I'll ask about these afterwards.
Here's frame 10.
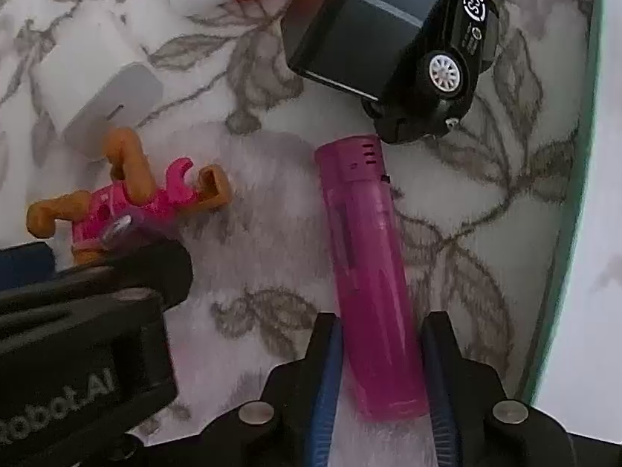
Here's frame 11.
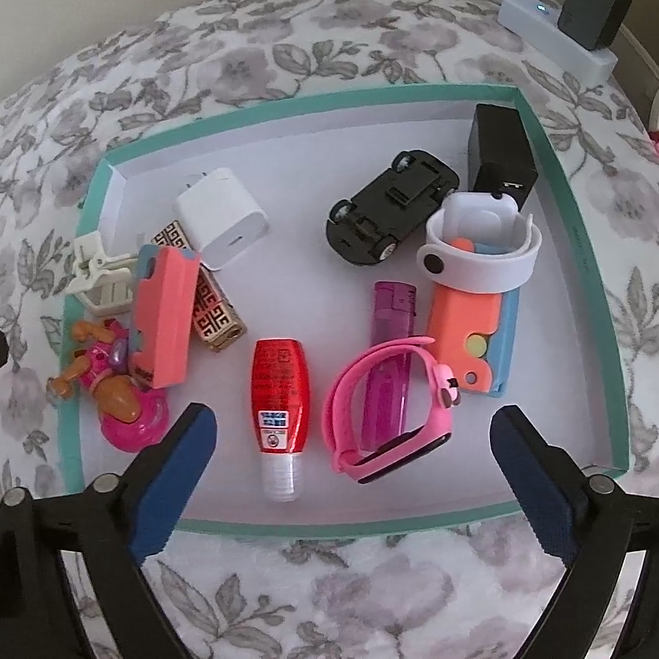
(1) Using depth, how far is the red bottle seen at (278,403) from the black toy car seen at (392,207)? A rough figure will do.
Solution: 11 cm
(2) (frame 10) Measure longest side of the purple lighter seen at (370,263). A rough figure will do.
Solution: 8 cm
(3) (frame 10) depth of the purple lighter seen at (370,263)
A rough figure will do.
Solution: 12 cm
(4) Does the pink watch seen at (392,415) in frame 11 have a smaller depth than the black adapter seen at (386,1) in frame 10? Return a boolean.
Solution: False
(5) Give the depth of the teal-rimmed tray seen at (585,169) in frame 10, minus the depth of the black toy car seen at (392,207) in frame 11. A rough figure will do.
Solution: -7 cm
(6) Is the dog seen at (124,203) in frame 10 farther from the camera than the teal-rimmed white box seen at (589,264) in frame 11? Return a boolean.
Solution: False
